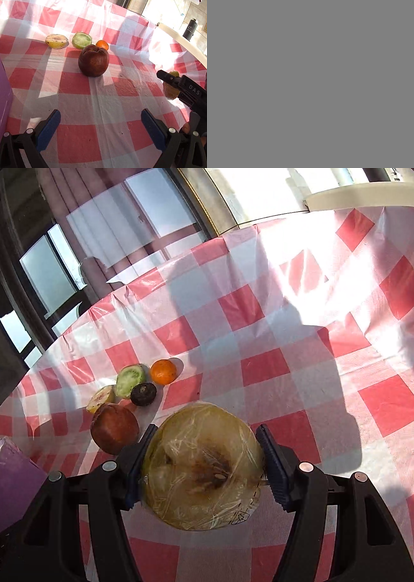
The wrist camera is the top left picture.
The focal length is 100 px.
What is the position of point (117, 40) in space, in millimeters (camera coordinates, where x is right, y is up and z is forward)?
(50, 159, 328)

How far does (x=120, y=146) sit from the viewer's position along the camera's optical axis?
0.123 meters

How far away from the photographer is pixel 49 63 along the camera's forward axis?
0.630 ft

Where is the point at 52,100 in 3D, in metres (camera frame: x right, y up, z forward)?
(-0.081, -0.026, 0.139)

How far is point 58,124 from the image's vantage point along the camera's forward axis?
3.79 inches

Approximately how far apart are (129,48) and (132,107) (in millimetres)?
258

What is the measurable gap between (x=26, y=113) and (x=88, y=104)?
10.3 centimetres

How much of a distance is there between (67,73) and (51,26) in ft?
0.549

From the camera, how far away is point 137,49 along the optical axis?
36.5cm

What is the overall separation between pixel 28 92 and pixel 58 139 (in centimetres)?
9.1

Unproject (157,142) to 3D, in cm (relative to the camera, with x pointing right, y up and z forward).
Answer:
(4.7, -5.1, 6.5)

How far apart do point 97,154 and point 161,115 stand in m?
0.173

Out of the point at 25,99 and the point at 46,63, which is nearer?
the point at 25,99

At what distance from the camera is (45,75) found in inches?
6.53

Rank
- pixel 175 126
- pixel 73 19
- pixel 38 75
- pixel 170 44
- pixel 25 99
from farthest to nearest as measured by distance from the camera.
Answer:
pixel 170 44
pixel 73 19
pixel 175 126
pixel 38 75
pixel 25 99

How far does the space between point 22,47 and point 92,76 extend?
217 millimetres

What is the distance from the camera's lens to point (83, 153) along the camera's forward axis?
0.102 m

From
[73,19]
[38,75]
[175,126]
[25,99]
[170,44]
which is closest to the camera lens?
[25,99]

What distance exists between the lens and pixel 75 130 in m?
0.121

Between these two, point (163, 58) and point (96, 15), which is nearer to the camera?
point (96, 15)

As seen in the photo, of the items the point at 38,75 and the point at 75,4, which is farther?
the point at 75,4

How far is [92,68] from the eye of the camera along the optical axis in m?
0.182

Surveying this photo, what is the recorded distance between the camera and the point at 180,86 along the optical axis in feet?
0.395
